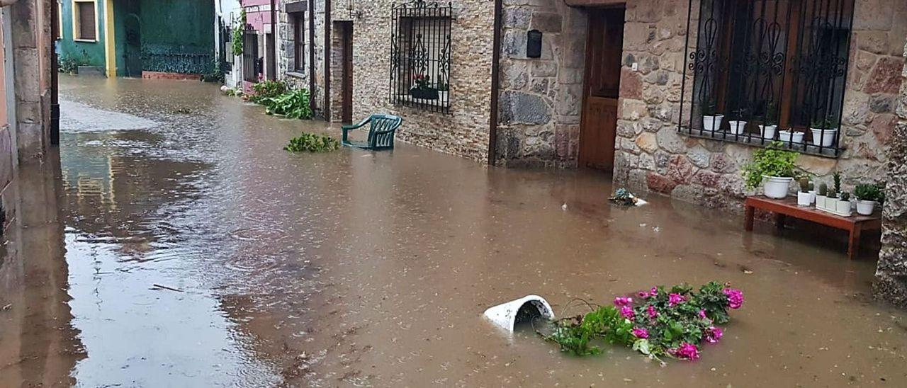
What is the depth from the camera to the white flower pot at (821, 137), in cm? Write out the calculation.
Edge pixels: (810, 129), (836, 129)
Actual span parallel to the image plane ≈ 21.7 cm
Apparent span = 836 - 810 = 26 px
Focal length ≈ 810 px
Distance = focal length × actual span / apparent span = 810 × 21.7 / 26 = 676.0 cm
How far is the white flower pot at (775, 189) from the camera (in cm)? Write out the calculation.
Edge pixels: (762, 180), (792, 180)
Actual span parallel to the image plane ≈ 23.6 cm
Apparent span = 792 - 762 = 30 px
Distance = focal length × actual span / apparent span = 810 × 23.6 / 30 = 637.2 cm
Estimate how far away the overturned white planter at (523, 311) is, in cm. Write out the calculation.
Edge pixels: (489, 322), (548, 303)
Actual span parallel to the image plane ≈ 34.1 cm
Apparent span = √((548 - 489)² + (322 - 303)²) = 62 px
Distance = focal length × actual span / apparent span = 810 × 34.1 / 62 = 445.5 cm
